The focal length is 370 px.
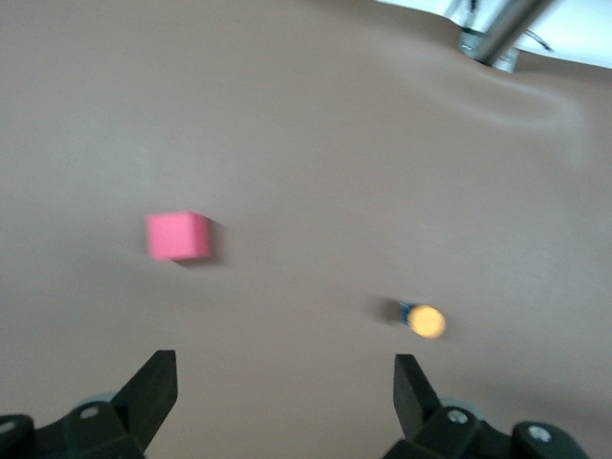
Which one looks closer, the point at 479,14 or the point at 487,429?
the point at 487,429

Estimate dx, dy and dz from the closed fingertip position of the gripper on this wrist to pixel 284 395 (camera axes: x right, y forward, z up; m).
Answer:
(-0.025, 0.372, -0.173)

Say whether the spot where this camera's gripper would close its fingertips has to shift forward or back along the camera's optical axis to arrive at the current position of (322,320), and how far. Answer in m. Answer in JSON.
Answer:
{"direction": "forward", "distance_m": 0.374}

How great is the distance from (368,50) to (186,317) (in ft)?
1.580

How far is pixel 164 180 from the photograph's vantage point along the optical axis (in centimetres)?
55.6

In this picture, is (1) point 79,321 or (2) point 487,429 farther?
(1) point 79,321

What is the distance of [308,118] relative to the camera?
0.551 m

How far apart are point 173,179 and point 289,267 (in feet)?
0.717

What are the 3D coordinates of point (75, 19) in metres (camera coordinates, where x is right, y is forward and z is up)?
(-0.364, 0.573, 0.333)

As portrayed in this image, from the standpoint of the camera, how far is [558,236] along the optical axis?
1.738 ft

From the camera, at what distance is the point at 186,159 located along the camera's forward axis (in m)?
0.556

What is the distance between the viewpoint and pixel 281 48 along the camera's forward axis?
557 millimetres

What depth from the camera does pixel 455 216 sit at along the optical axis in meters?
0.537

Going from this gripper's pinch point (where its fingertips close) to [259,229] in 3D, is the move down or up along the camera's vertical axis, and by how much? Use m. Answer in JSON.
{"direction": "up", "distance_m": 0.069}

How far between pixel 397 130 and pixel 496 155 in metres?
0.149

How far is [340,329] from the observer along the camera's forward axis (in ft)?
1.761

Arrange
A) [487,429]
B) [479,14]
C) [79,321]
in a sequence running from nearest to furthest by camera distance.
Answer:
[487,429] < [479,14] < [79,321]

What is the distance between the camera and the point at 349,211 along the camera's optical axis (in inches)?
21.38

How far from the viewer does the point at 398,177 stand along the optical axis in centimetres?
54.2

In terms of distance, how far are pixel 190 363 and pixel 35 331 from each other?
0.244 metres

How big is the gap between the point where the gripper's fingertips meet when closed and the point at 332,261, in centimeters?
38.0

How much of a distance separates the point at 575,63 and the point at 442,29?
0.654 ft

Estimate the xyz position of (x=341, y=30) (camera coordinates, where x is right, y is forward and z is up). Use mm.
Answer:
(49, 554, 306)

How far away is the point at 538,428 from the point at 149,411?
0.390ft

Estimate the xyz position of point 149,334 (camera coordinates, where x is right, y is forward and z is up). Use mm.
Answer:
(-237, 548, -150)

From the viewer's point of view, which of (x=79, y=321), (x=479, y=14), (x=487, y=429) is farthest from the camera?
(x=79, y=321)
